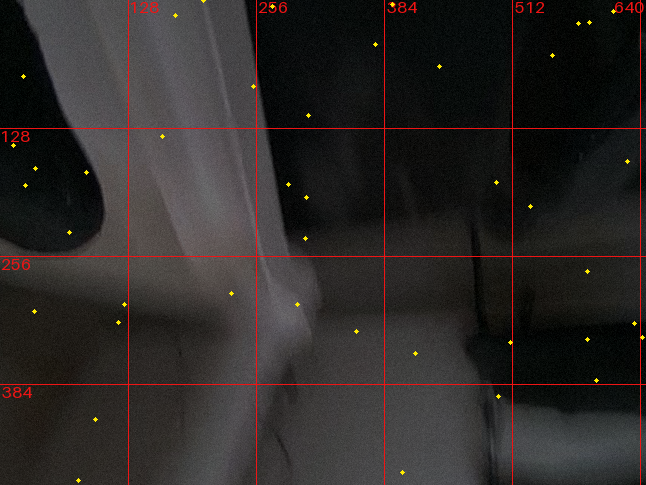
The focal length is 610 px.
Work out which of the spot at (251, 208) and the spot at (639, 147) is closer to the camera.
The spot at (639, 147)

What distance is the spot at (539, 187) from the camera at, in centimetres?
8.0 cm

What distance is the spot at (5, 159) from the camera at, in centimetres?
7.8 cm

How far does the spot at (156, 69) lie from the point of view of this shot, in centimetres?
26.2 cm

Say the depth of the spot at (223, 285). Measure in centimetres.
36.0 cm

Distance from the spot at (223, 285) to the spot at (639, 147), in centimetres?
30.7 cm

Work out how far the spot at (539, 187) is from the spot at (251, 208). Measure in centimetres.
23.5 cm

